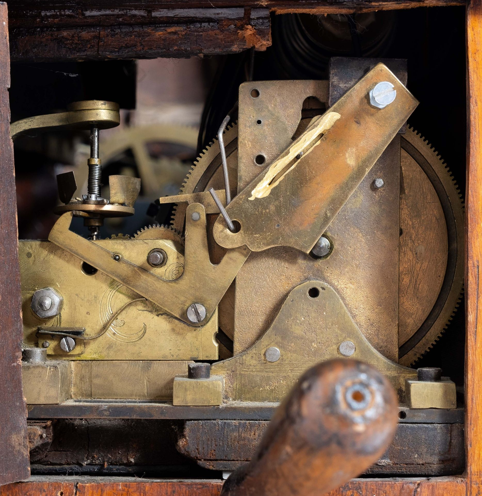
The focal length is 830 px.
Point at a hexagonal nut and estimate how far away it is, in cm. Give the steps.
Position in the image: (46, 302)
Edges: (30, 305), (63, 300)
Size in the image = √((63 − 30)² + (305 − 300)²) = 33 px
True size ≈ 1.2 cm
Depth = focal length × true size / size in the image = 830 × 1.2 / 33 = 30.2 cm
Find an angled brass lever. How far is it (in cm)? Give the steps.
Position in the image: (317, 170)
Edges: (223, 246), (403, 86)
Size in the image = √((403 − 223)² + (246 − 86)²) = 241 px
True size ≈ 8.8 cm
Depth = focal length × true size / size in the image = 830 × 8.8 / 241 = 30.3 cm
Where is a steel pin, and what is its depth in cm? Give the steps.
Position in the image: (224, 159)
Edges: (226, 116), (227, 221)
Size in the image = √((227 − 226)² + (221 − 116)²) = 105 px
True size ≈ 3.9 cm
Depth = focal length × true size / size in the image = 830 × 3.9 / 105 = 30.8 cm
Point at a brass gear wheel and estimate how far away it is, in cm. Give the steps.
Position in the image: (407, 268)
Edges: (207, 147), (463, 272)
Size in the image = √((463 − 207)² + (272 − 147)²) = 285 px
True size ≈ 10.9 cm
Depth = focal length × true size / size in the image = 830 × 10.9 / 285 = 31.7 cm
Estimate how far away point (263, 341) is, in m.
0.30
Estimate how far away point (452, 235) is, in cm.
31.5
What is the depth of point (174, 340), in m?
0.31
